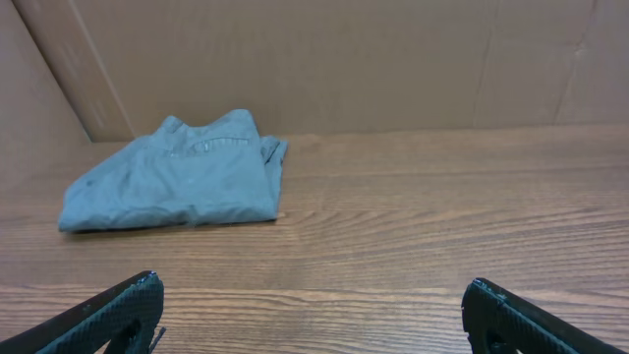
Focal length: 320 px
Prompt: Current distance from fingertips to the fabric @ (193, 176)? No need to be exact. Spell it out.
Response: Three hundred eighty-one millimetres

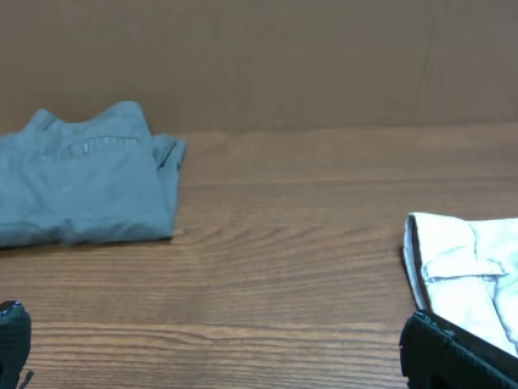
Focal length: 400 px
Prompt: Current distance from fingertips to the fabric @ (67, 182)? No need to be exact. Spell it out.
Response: Three hundred eighty-five millimetres

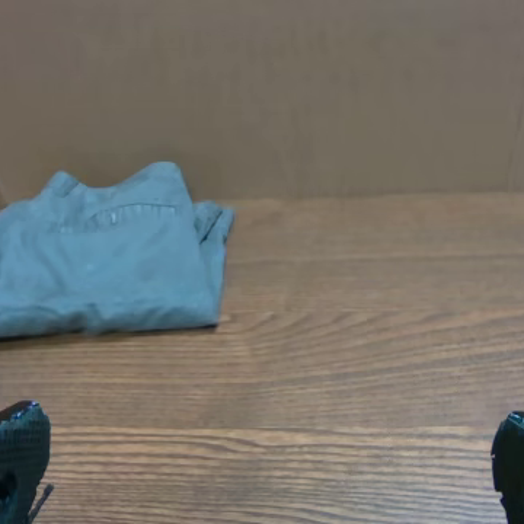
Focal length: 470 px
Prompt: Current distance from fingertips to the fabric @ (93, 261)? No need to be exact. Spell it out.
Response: Three hundred eighty-one millimetres

